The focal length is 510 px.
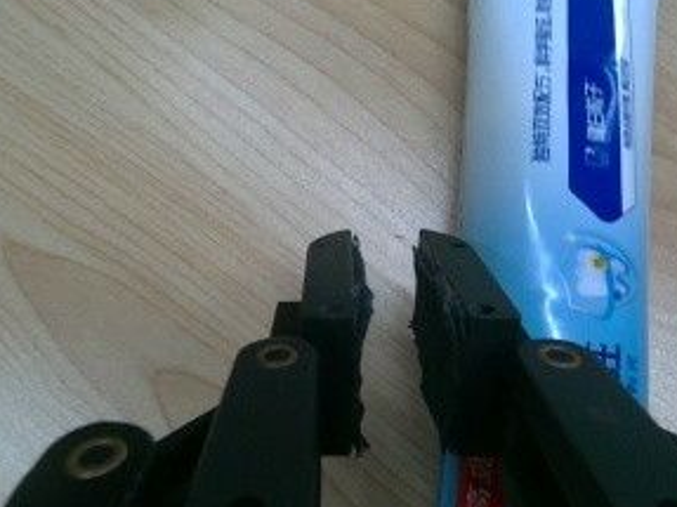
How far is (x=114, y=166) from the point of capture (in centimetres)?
14.6

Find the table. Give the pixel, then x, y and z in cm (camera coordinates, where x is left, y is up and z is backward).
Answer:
[102, 140], at (6.8, 3.3, -14.8)

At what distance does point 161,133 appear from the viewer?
0.483ft

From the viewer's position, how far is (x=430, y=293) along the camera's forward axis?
0.089 meters

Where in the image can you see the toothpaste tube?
(560,161)

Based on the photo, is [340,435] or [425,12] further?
[425,12]

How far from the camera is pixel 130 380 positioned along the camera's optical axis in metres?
0.132

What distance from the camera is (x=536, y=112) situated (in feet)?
0.368

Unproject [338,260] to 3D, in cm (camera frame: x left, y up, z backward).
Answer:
(0.0, -0.1, -9.1)

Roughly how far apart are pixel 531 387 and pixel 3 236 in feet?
0.471

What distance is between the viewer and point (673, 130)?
0.136 metres

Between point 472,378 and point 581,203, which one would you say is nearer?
point 472,378

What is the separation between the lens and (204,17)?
155 millimetres

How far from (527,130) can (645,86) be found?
1.12 inches

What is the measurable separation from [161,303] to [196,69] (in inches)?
2.74

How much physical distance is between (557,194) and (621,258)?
18 millimetres

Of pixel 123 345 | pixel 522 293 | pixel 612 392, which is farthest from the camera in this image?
pixel 123 345

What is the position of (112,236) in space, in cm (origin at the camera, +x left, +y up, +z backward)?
(6.2, 0.5, -14.1)

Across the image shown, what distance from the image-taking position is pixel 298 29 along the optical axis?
0.152 meters
